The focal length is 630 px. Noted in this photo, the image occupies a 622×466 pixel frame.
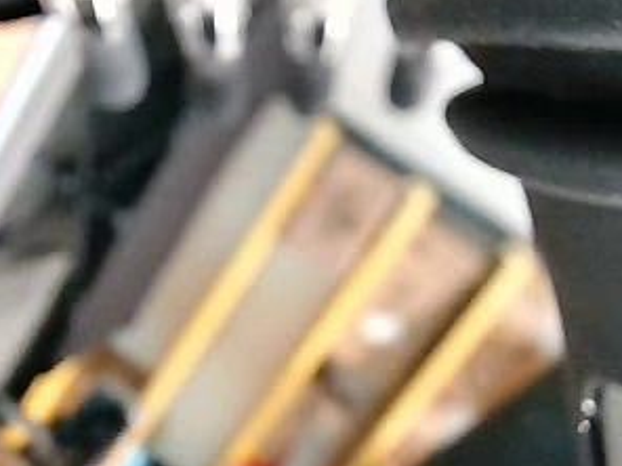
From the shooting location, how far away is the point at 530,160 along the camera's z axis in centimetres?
7.9

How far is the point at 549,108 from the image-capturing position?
7.8cm

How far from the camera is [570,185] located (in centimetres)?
7.6

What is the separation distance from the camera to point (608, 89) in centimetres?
7.3

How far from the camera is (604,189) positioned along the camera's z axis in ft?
0.24
